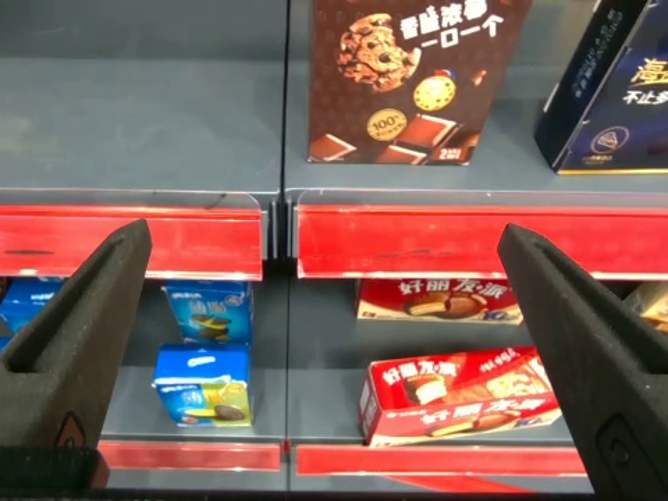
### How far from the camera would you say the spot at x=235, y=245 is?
The camera is 0.242 meters from the spot at x=235, y=245.

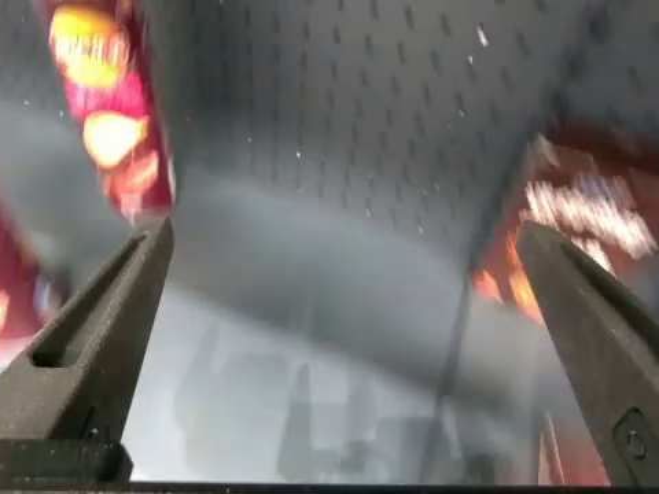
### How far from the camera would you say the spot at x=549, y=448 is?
The camera is 0.321 meters from the spot at x=549, y=448.

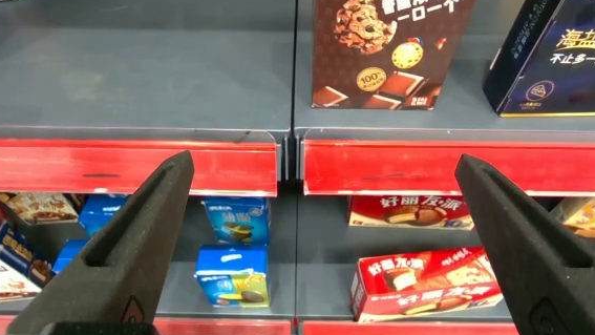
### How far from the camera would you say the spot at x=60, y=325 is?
The camera is 0.061 meters from the spot at x=60, y=325.

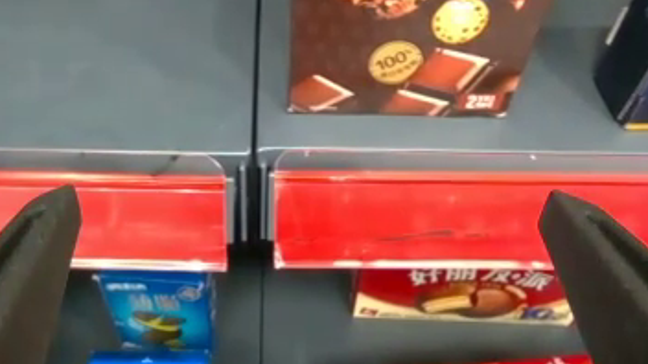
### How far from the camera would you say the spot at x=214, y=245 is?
The camera is 0.241 meters from the spot at x=214, y=245.

